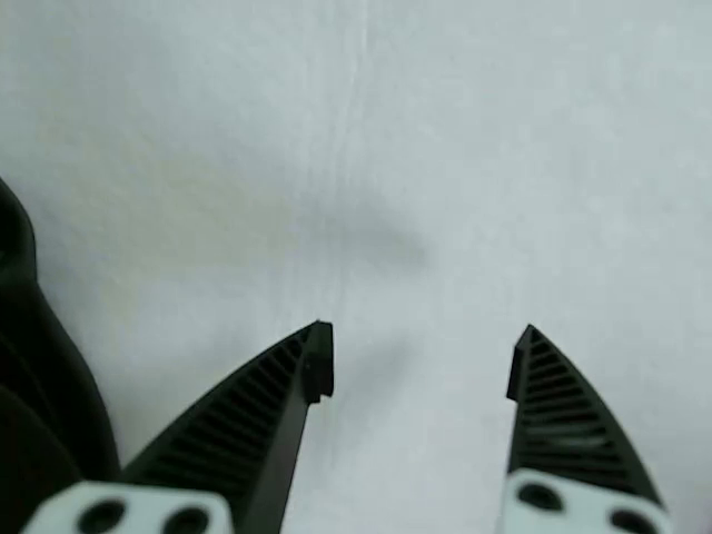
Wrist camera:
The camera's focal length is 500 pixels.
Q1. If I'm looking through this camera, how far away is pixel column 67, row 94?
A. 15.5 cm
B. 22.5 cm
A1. A. 15.5 cm

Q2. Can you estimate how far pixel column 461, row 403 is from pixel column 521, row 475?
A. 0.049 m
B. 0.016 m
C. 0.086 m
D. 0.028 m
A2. C. 0.086 m

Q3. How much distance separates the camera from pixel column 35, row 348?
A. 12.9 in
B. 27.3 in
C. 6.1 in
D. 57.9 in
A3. C. 6.1 in

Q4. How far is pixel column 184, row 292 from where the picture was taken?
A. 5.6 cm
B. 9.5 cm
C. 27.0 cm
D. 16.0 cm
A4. D. 16.0 cm

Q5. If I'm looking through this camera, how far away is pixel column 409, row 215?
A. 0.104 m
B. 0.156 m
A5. B. 0.156 m

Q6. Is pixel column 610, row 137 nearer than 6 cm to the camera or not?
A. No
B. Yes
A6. A. No

